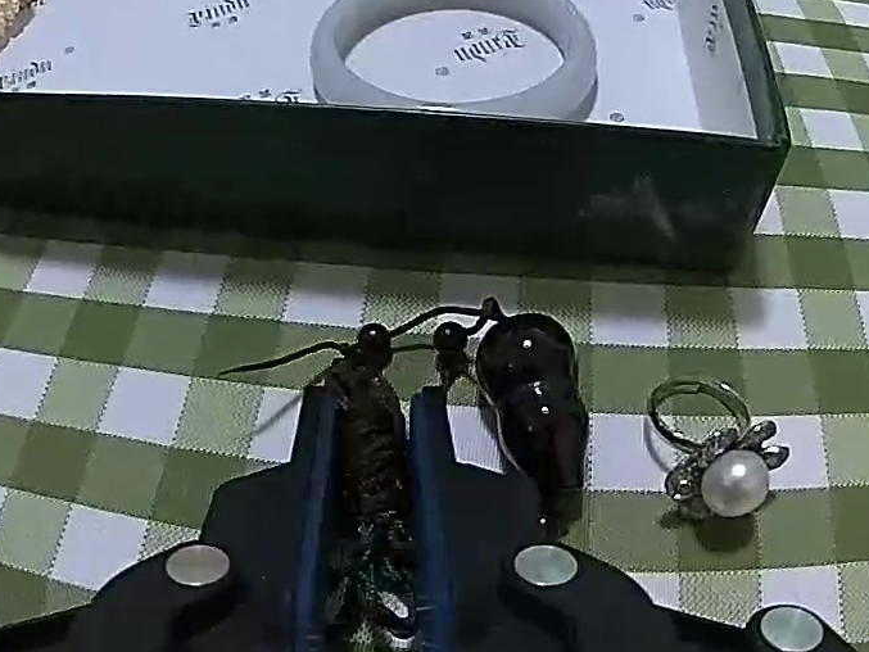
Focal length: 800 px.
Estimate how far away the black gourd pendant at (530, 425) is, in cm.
12.8
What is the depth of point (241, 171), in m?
0.148
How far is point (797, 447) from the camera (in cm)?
12.2
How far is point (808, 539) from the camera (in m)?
0.111
